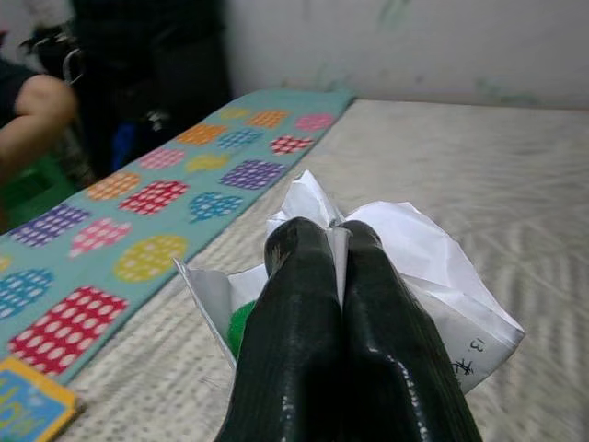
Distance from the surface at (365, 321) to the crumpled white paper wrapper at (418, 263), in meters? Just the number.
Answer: 0.052
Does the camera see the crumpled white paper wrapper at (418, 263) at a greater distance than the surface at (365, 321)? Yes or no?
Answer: yes
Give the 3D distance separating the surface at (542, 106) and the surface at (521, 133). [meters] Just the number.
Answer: 0.220
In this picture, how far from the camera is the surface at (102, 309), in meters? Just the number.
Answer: 0.607
